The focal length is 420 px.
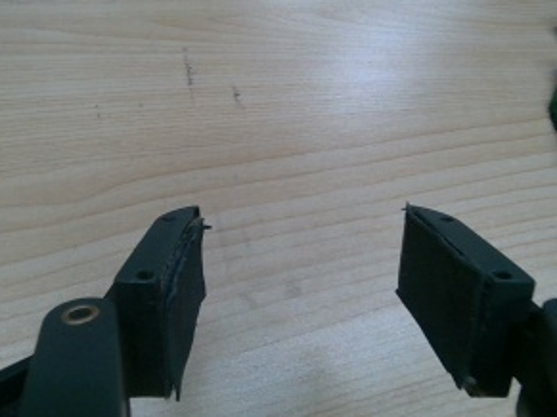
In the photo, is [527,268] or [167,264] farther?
[527,268]

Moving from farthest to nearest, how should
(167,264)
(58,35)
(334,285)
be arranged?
(58,35) > (334,285) > (167,264)

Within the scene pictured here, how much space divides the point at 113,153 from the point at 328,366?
118 millimetres

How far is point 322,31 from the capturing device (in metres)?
0.241

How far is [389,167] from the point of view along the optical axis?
0.189 metres

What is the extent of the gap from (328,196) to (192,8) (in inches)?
5.66

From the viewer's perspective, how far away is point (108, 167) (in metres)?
0.167

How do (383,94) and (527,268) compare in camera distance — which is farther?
(383,94)

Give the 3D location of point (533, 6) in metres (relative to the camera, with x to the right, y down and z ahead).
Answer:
(0.174, -0.139, 0.294)

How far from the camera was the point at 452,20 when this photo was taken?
26.8 cm

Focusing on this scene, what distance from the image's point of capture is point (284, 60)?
0.728ft

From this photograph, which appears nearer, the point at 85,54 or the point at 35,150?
the point at 35,150

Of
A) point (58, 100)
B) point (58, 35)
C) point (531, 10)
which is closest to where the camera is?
point (58, 100)

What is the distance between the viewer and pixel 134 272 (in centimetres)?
7.0

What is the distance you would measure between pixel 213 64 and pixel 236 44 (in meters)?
0.021

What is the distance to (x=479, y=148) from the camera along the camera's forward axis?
0.205 metres

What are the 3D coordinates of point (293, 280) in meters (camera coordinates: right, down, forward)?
(0.005, 0.026, 0.151)

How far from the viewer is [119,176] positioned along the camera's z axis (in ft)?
0.541

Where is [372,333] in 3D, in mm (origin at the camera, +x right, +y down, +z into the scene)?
(32, 43, 144)

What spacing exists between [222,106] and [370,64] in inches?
3.50

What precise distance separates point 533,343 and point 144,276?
6.6 centimetres

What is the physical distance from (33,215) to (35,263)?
0.020m

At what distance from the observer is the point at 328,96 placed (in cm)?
21.0
